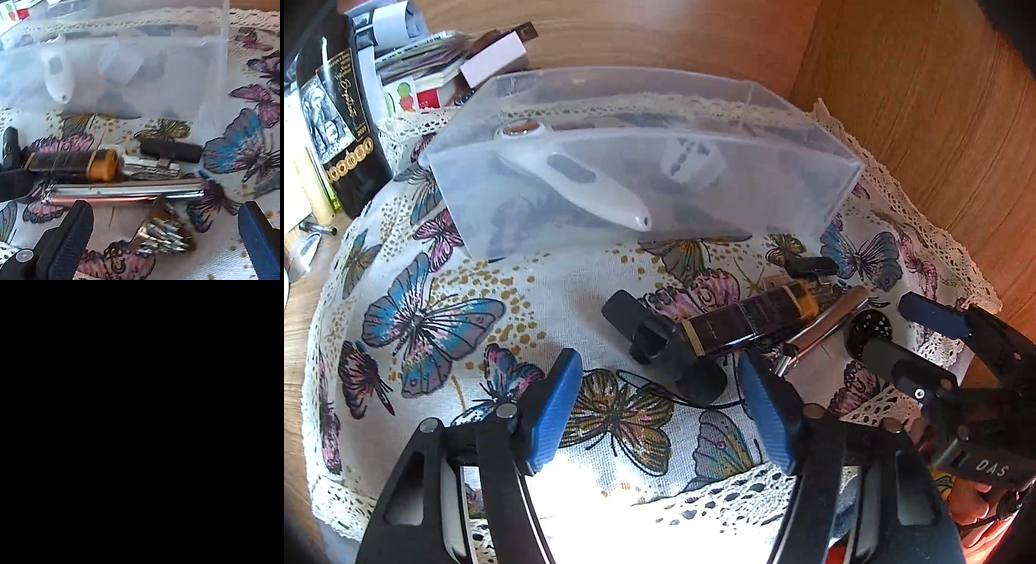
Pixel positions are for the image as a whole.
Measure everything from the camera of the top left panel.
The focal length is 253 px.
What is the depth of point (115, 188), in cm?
14.9
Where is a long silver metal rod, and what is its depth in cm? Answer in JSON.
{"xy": [126, 191], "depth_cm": 14.7}
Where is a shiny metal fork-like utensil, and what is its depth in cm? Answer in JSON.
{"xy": [163, 231], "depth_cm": 12.5}
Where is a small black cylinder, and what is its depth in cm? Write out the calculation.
Pixel: (171, 150)
Endpoints: (139, 146), (201, 156)
Size in the image = sqrt((201 - 139)^2 + (156 - 146)^2) = 63 px
True size ≈ 4.6 cm
Distance = focal length * true size / size in the image = 253 * 4.6 / 63 = 18.5 cm
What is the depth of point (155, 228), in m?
0.125
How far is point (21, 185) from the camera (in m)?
0.145
